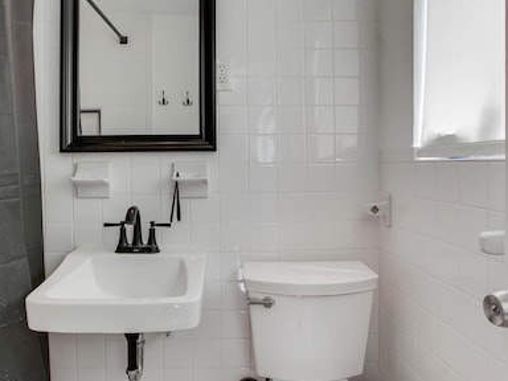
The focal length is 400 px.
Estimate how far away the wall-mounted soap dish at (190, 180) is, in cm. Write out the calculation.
Edge pixels: (171, 178), (209, 178)
Physical size: about 13.8 cm
Apparent size = 209 - 171 = 38 px
Depth = focal length * physical size / apparent size = 400 * 13.8 / 38 = 145.3 cm
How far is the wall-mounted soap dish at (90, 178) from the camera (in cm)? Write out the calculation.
Edge pixels: (70, 179), (110, 179)
Physical size: about 14.6 cm
Apparent size = 110 - 70 = 40 px
Depth = focal length * physical size / apparent size = 400 * 14.6 / 40 = 146.0 cm
